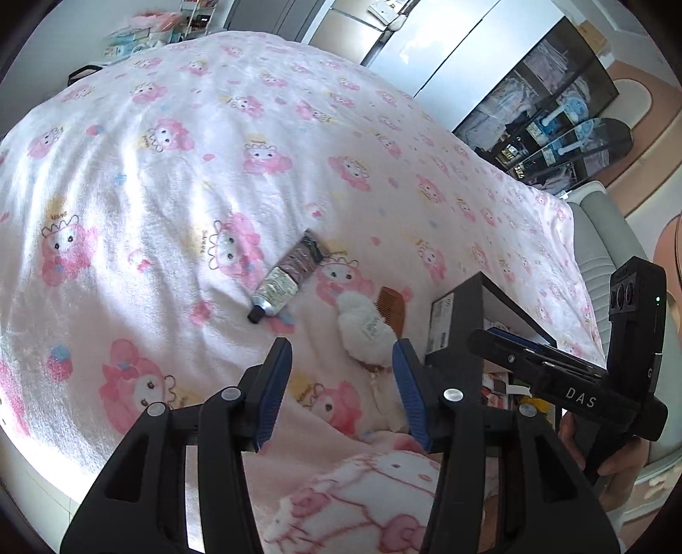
What's the camera depth reading for the spot at pixel (322,358)?
Options: 6.9 centimeters | 26.8 centimeters | 13.6 centimeters
=> 26.8 centimeters
Where along the depth axis is the spot at pixel (362,281), counting from the camera?
Options: 19.1 centimeters | 34.0 centimeters
=> 34.0 centimeters
Please estimate how far the spot at pixel (163,249) lies from the spot at pixel (150,168).
Options: 20.6 centimeters | 6.5 centimeters | 36.6 centimeters | 11.6 centimeters
=> 11.6 centimeters
Tell me the distance between the camera and the spot at pixel (464,215).
Options: 35.5 centimeters | 60.9 centimeters
=> 60.9 centimeters
is the spot at pixel (121,211) behind the spot at pixel (150,168) depth-wise
Options: Yes | No
=> No
